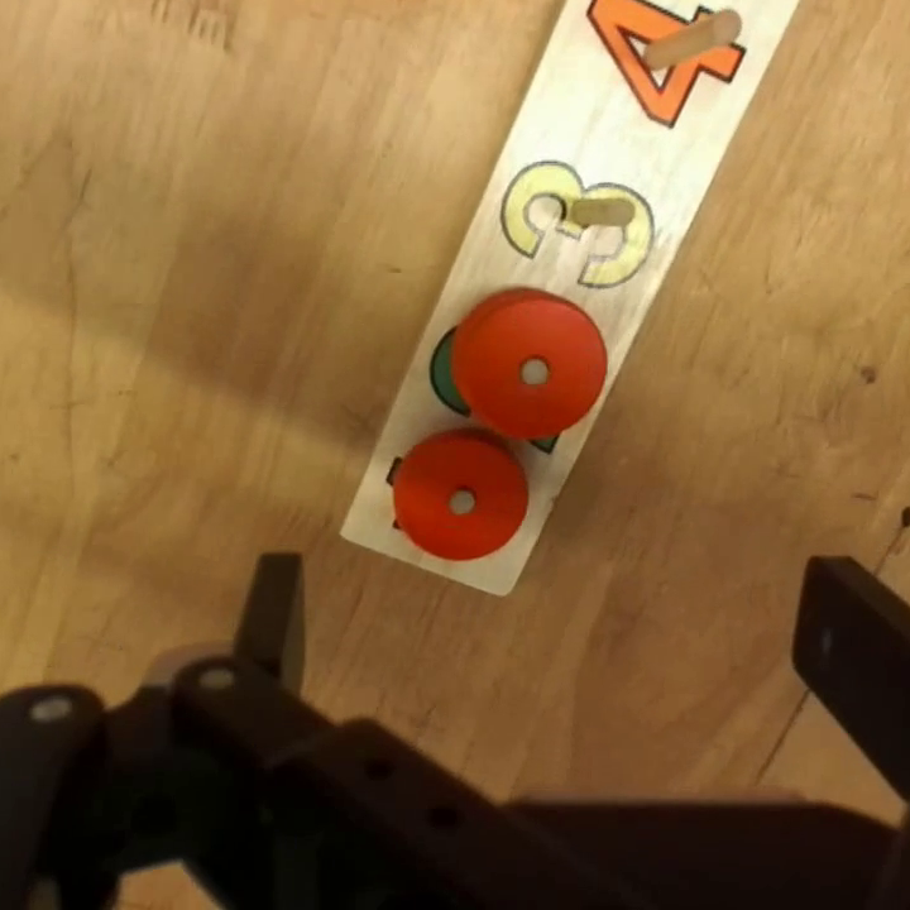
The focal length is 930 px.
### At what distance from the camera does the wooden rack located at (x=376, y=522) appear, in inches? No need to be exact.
11 in

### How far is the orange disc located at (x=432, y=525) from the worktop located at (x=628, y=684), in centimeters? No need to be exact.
9 cm

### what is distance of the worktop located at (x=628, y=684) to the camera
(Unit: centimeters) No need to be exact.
29 cm

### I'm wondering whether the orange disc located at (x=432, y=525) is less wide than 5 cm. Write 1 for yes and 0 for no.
1

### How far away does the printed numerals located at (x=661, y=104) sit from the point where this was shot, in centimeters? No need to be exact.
23 cm

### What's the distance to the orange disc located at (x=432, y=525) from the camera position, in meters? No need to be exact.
0.25 m

